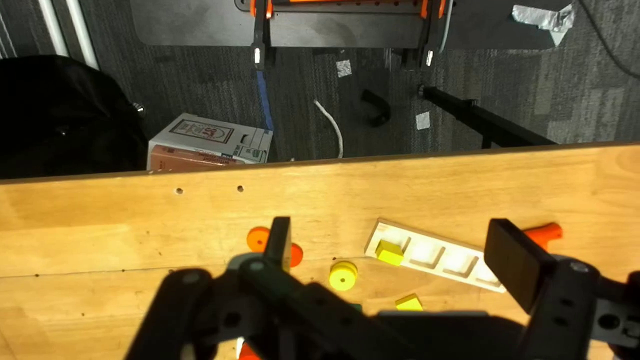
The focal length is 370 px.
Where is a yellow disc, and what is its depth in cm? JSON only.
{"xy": [343, 275], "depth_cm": 51.0}
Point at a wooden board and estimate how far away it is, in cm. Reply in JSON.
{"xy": [87, 228], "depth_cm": 50.4}
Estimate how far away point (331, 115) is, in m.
1.340
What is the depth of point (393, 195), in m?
0.483
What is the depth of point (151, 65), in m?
1.270
